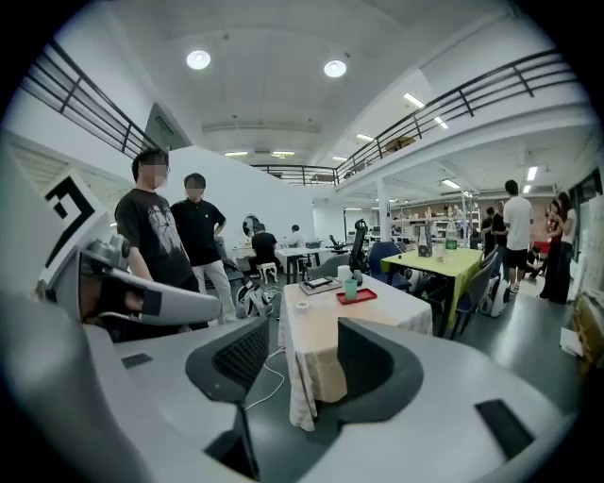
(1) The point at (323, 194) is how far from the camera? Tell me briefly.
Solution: Close to 5.44 m.
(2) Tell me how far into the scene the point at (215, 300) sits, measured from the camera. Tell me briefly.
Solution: The depth is 0.12 m.
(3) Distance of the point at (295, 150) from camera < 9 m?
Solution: yes
